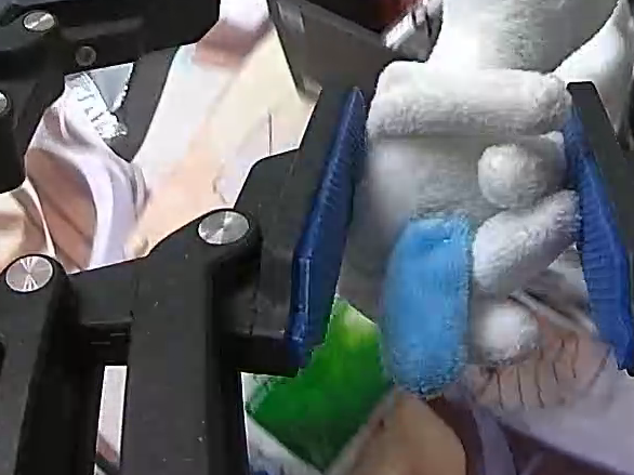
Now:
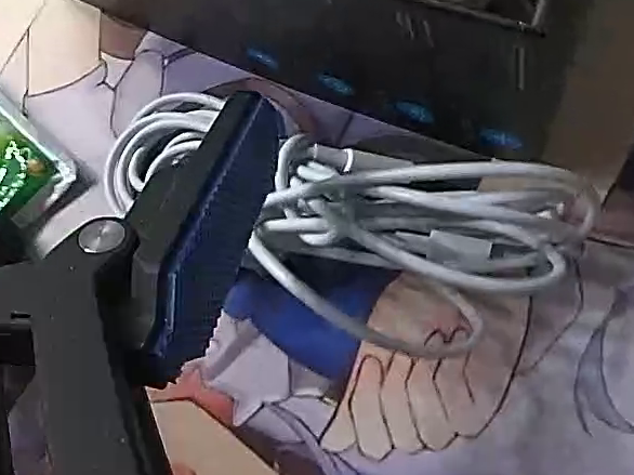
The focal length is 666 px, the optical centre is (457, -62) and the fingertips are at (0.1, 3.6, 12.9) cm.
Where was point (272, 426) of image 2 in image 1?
[444, 389]
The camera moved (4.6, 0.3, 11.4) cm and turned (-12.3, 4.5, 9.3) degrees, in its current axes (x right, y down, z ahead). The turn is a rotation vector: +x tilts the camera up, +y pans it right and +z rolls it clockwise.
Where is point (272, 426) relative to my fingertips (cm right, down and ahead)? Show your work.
In image 1: (444, 389)
Lens distortion: large, but it has little effect on this depth
Corrected for the turn = (444, 389) rotated by (12.3, -4.5, -9.3) degrees = (450, 206)
Disparity in y = 206 - 426 = -220 px
Pixels from centre = 206 - (-62) = 268 px
Depth = (focal length * move down - pixels from centre * move ahead) / disparity = (666 * 0.3 - 268 * 11.4) / (-220) = (199.8 - 3055.2) / (-220) = -2855.4 / (-220) = 13.0 cm
Right of the camera ≈ -4.7 cm
Down from the camera ≈ 12.3 cm
From the fingertips = (right, down, depth) - fingertips = (-4.7, 12.3, 13.0) - (0.1, 3.6, 12.9) = (-4.8, 8.7, 0.1) cm
Is that point where the fingertips would close? no
